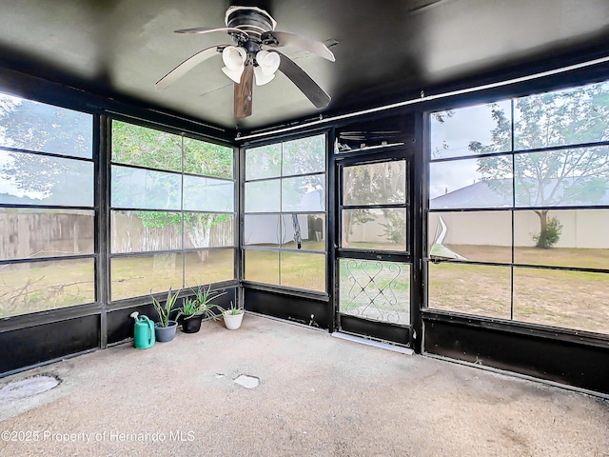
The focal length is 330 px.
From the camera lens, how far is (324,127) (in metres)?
4.22

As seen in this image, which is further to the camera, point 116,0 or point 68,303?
point 68,303

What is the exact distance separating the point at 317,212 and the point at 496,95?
2290 millimetres

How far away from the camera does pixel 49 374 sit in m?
2.94

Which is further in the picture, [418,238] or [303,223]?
[303,223]

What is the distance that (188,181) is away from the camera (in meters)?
4.50

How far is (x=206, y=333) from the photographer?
4.06 metres

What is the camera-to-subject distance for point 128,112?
3775 millimetres

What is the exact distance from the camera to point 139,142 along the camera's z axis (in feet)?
13.0

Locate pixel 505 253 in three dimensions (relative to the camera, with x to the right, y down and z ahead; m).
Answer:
(1.87, 0.23, 3.08)

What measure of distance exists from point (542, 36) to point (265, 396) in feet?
11.0

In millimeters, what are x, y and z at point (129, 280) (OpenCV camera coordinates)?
(-2037, 605, 3877)

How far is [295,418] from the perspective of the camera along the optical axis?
230 cm

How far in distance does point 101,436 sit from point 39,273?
1.87 meters

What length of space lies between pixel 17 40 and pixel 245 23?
1784mm

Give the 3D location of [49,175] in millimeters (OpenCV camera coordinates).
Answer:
(-2497, -518, 3260)

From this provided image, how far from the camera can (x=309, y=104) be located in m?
3.79

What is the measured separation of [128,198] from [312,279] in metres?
2.44

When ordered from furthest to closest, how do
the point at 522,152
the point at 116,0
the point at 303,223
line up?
the point at 303,223 > the point at 522,152 > the point at 116,0

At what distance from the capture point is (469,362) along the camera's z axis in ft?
10.4

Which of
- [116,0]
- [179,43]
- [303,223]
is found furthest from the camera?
[303,223]

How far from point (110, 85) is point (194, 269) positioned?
2398 millimetres

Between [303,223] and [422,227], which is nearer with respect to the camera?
[422,227]
